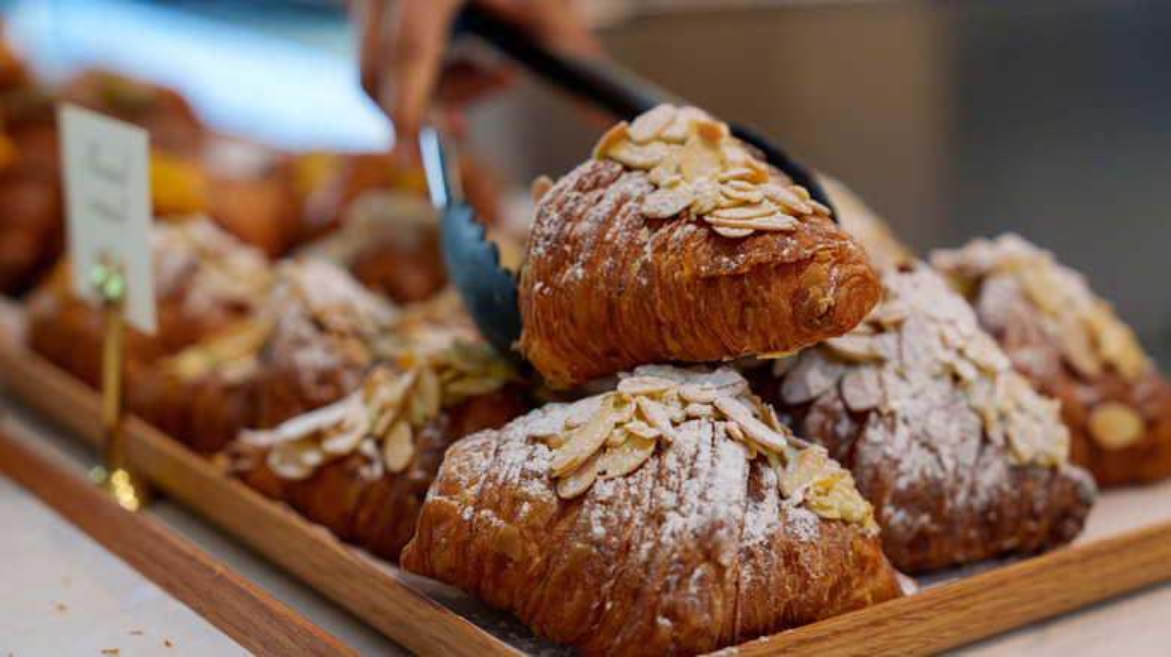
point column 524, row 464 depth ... 0.51 m
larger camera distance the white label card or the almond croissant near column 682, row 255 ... the white label card
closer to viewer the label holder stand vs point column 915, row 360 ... point column 915, row 360
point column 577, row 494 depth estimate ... 0.49 m
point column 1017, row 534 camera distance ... 0.57 m
